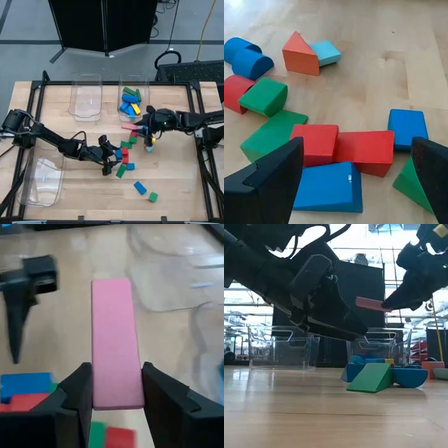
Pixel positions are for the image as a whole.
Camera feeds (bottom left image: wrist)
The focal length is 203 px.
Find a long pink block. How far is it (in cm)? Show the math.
Location: (113, 342)
Opposite edges: (92, 344), (137, 343)
Apparent span = sqrt((137 - 92)**2 + (344 - 343)**2) = 45 px
Real span ~ 2.4 cm
Depth = focal length * real span / apparent span = 203 * 2.4 / 45 = 10.8 cm
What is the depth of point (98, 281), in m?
0.126
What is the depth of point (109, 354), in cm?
10.4
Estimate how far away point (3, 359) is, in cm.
27.8
